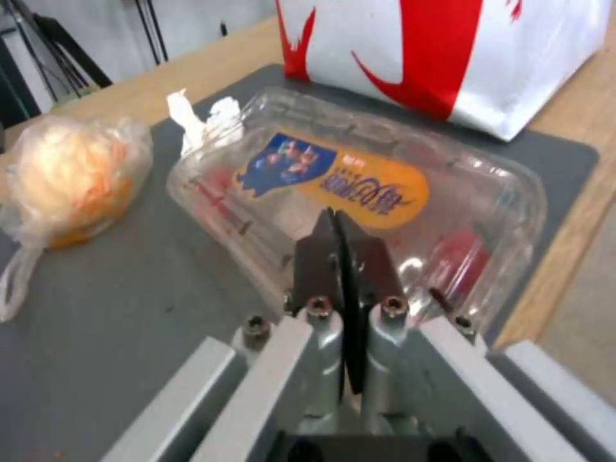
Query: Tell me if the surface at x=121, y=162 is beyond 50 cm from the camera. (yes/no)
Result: No
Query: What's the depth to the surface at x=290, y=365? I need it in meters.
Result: 0.074 m
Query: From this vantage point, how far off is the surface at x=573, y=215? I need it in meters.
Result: 0.174 m
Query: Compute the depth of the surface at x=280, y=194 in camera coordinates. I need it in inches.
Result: 9.5 in
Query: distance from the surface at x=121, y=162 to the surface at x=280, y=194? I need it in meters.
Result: 0.132 m
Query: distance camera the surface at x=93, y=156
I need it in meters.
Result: 0.238 m
